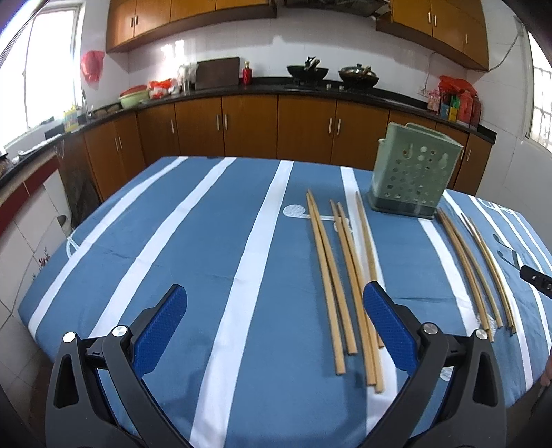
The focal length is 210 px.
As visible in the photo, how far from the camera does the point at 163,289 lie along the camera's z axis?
191 millimetres

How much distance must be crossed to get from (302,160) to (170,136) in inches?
40.12

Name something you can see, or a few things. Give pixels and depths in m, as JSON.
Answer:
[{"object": "blue striped tablecloth", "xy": [193, 275], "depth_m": 0.209}, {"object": "green perforated utensil holder", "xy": [412, 170], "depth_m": 0.263}]

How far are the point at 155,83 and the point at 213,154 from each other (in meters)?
1.09

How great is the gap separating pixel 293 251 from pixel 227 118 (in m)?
1.34

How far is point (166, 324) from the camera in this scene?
8.3cm

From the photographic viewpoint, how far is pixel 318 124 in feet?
4.18

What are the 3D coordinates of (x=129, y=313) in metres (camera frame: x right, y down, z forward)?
(-0.146, 0.089, 0.162)

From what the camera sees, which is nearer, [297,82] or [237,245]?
[237,245]

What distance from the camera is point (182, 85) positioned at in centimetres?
153.3

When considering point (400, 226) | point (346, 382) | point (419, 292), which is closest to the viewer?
point (346, 382)

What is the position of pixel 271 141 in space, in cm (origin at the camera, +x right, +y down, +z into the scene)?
(-2.5, -56.4, 138.4)

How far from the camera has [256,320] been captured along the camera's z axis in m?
0.17

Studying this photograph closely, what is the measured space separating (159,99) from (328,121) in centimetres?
135.6

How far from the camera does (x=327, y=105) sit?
119.1 cm

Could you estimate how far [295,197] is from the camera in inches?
13.38

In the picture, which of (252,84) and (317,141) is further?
(252,84)

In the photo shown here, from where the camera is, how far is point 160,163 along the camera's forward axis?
467mm
